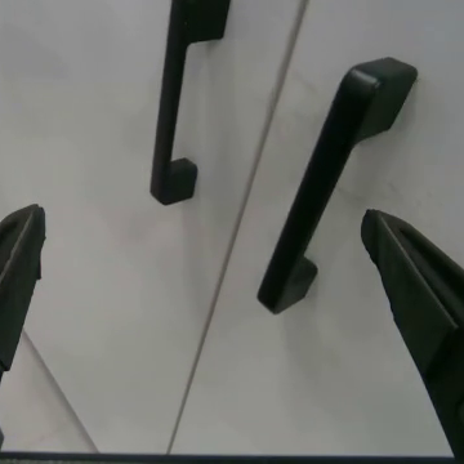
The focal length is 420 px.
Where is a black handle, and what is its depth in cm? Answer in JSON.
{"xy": [375, 85], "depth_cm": 11.8}
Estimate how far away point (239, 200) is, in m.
0.204
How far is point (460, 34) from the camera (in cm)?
11.5
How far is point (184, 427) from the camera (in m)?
0.327
